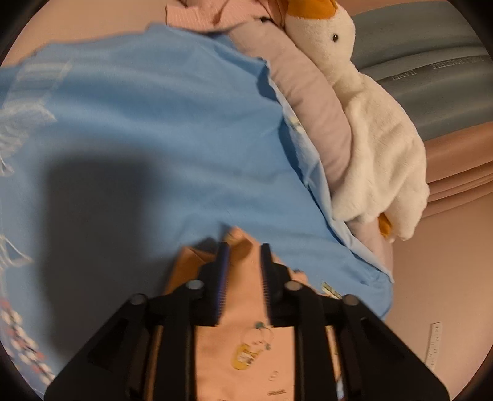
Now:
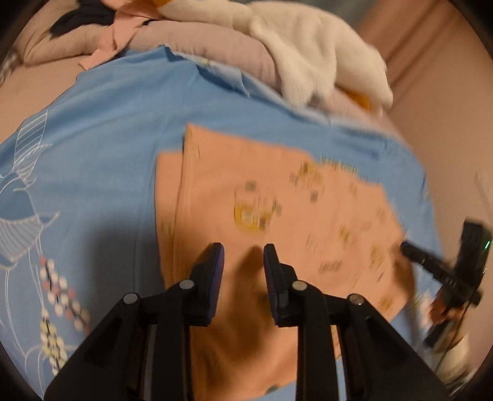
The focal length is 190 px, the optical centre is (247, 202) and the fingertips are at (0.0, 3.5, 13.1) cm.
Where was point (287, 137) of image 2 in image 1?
[313, 257]
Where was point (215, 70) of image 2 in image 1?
[297, 137]
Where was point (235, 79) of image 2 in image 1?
[308, 162]
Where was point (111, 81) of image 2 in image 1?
[180, 73]
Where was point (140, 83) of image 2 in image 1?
[213, 105]
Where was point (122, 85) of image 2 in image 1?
[190, 94]
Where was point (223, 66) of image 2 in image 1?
[307, 139]
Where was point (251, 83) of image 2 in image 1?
[318, 175]
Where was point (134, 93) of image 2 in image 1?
[200, 116]
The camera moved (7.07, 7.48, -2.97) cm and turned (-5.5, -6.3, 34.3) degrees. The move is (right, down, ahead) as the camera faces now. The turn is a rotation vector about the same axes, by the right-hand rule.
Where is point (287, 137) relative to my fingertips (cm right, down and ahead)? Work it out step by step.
Match in image 1: (313, 257)
Lens distortion: small
With the camera's turn undone = (313, 257) rotated by (5.5, 6.3, -34.3) degrees = (351, 187)
Disparity in x = 351 − 287 = 64 px
Pixels from centre = 351 − 247 = 104 px
Depth = (focal length × move right − pixels from centre × move ahead) / disparity = (190 × 7.07 − 104 × (-2.97)) / 64 = (1343.3 − (-308.88)) / 64 = 1652.18 / 64 = 25.8 cm
Right of the camera ≈ 5.9 cm
Down from the camera ≈ -9.4 cm
Offset = (right, down, depth) − fingertips = (5.9, -9.4, 25.8) − (0.0, 3.5, 13.1) = (5.9, -12.9, 12.7) cm
Between the fingers? no
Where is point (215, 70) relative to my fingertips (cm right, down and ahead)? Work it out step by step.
Match in image 1: (297, 137)
Lens distortion: too large to triangulate
Depth by eye ≈ 23.7 cm
Right of the camera ≈ -4.9 cm
Down from the camera ≈ -20.2 cm
Offset = (right, down, depth) − fingertips = (-4.9, -20.2, 23.7) − (0.0, 3.5, 13.1) = (-4.9, -23.7, 10.6) cm
Between the fingers? no
